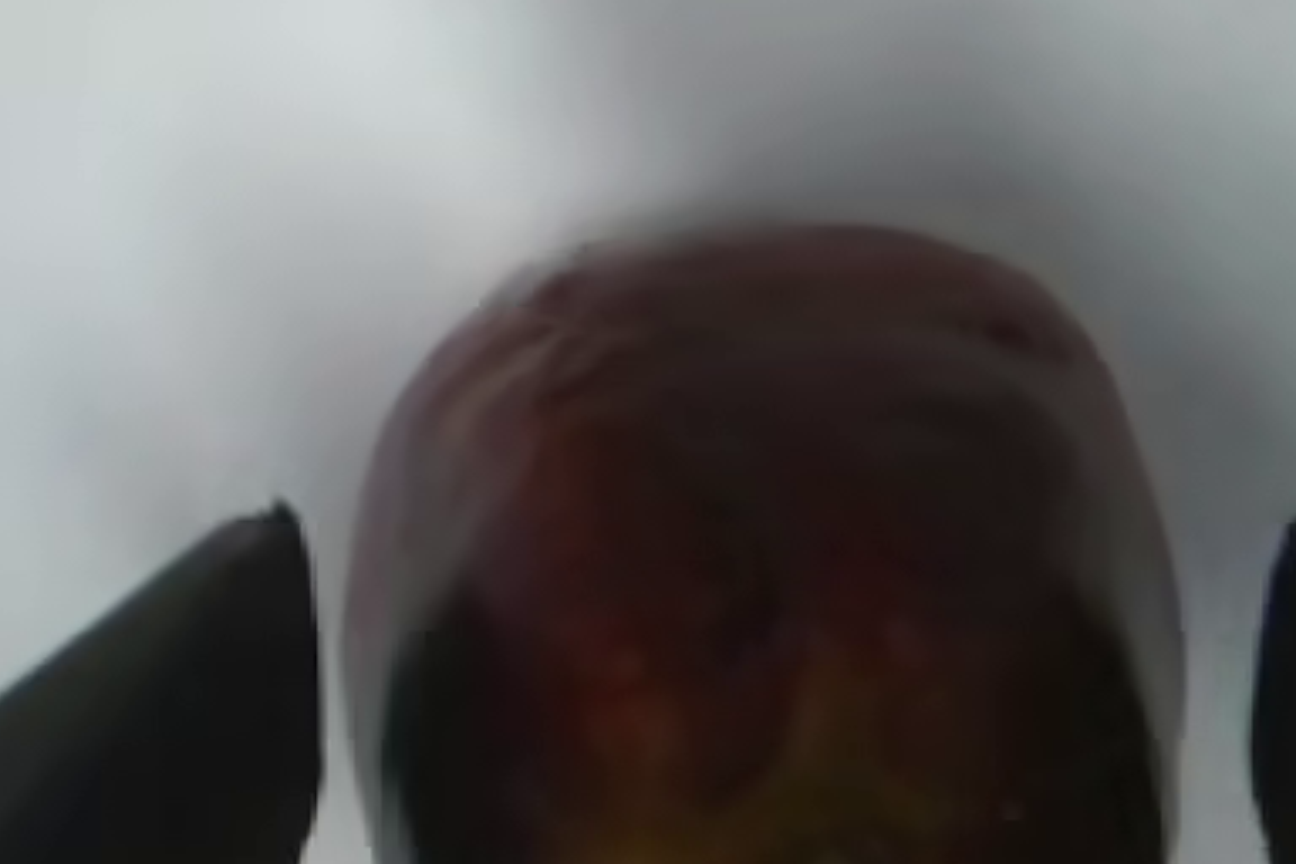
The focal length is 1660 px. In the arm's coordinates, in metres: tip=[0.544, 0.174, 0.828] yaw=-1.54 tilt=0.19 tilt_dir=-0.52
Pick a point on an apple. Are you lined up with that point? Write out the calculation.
Apple: at (764, 629)
Spot straight below the gripper: (780, 635)
Offset right in the image ~ -0.005 m
Offset up in the image ~ 0.013 m
Image right, in the arm's axes = (cos(yaw), sin(yaw)) = (cos(-1.54), sin(-1.54)) = (0.031, -1.000)
Image up, in the arm's axes = (-sin(yaw), cos(yaw)) = (1.000, 0.031)
Move = offset right * image right + offset up * image up = -0.005 * (0.031, -1.000) + 0.013 * (1.000, 0.031) = (0.013, 0.005) m
Goal = tip + move = (0.544, 0.174) + (0.013, 0.005) = (0.557, 0.179) m
Length of the move = sqrt(0.013**2 + 0.005**2) = 0.014 m
Lined up (within 0.02 m)? 0.014 < 0.02, so yes
